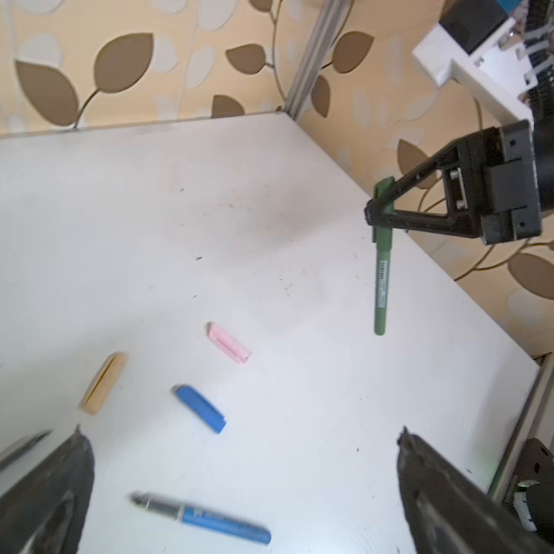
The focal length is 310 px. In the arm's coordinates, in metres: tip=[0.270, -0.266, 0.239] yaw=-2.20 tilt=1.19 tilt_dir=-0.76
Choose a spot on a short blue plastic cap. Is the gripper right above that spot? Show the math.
Short blue plastic cap: pixel (199, 407)
Where the gripper would land: (159, 522)
Offset right in the picture: about 0.022 m
Offset up in the picture: about 0.085 m
Picture right, in the arm's axes = (cos(yaw), sin(yaw)) = (cos(-2.20), sin(-2.20)) = (-0.589, -0.808)
Picture up, in the arm's axes = (-sin(yaw), cos(yaw)) = (0.808, -0.589)
Move = offset right * picture right + offset up * picture up = 0.022 * (-0.589, -0.808) + 0.085 * (0.808, -0.589) = (0.056, -0.068) m
New position = tip + move = (0.270, -0.266) + (0.056, -0.068) = (0.326, -0.334) m
Distance to move = sqrt(0.056^2 + (-0.068)^2) = 0.088 m
Lined up (within 0.02 m)? 0.088 >= 0.02, so no
